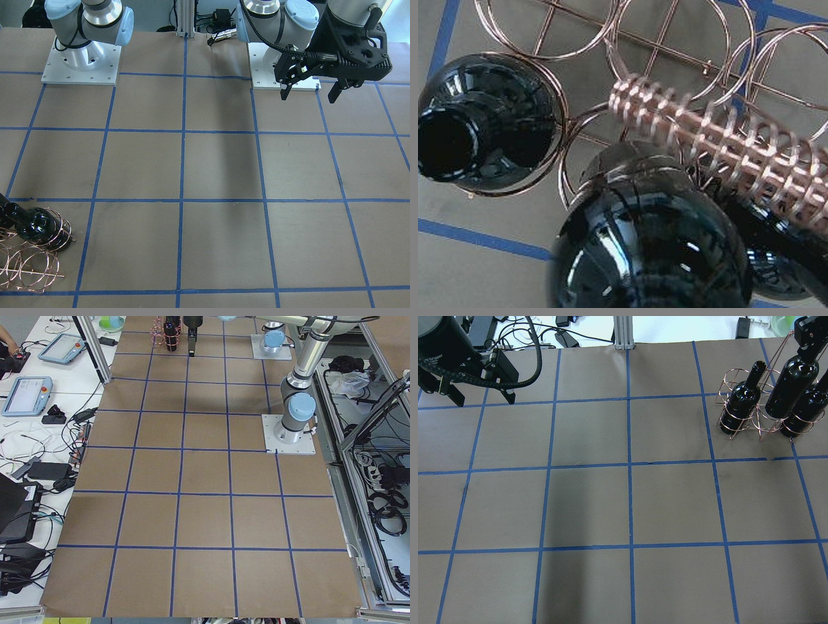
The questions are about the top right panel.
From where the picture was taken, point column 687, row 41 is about 45 cm away.
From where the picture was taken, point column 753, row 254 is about 30 cm away.
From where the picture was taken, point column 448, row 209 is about 46 cm away.
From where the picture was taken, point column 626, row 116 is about 15 cm away.
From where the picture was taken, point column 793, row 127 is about 47 cm away.
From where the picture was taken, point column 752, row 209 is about 31 cm away.
